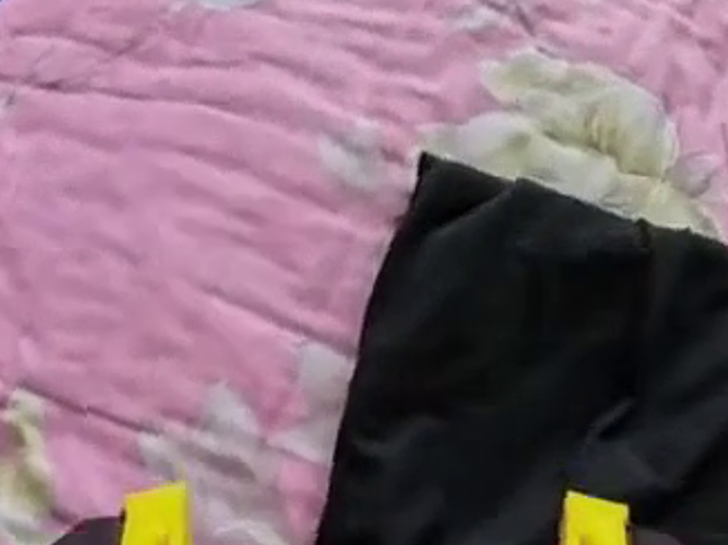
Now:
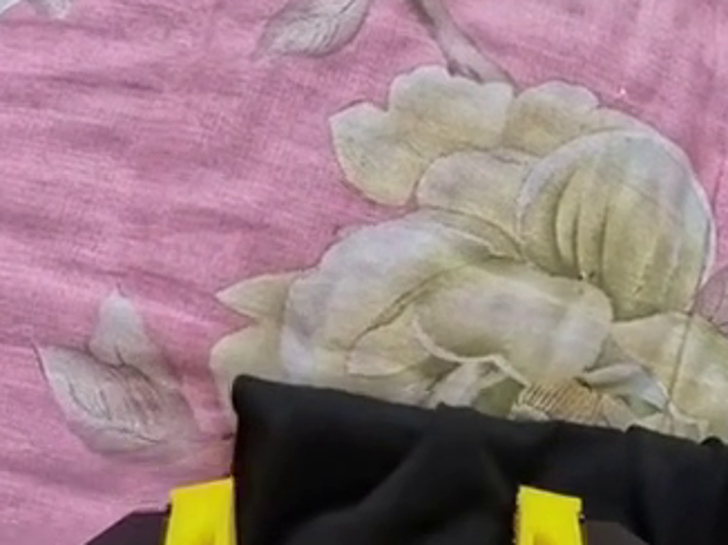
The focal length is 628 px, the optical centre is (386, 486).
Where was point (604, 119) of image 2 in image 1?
[616, 81]
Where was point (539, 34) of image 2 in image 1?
[585, 40]
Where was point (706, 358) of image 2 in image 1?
[673, 201]
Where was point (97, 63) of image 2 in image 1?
[362, 18]
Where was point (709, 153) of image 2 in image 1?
[676, 104]
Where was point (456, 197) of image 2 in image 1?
[537, 106]
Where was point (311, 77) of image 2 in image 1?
[470, 43]
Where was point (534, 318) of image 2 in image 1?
[576, 168]
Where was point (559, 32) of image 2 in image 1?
[595, 40]
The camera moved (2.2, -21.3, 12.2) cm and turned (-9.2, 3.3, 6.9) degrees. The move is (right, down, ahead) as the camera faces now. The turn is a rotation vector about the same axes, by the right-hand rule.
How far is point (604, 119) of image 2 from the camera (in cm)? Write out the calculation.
Match in image 1: (616, 81)
Lens distortion: too large to triangulate
Depth ≈ 19.3 cm
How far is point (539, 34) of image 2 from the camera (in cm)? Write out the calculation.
Match in image 1: (585, 40)
Lens distortion: too large to triangulate
Depth ≈ 18.7 cm
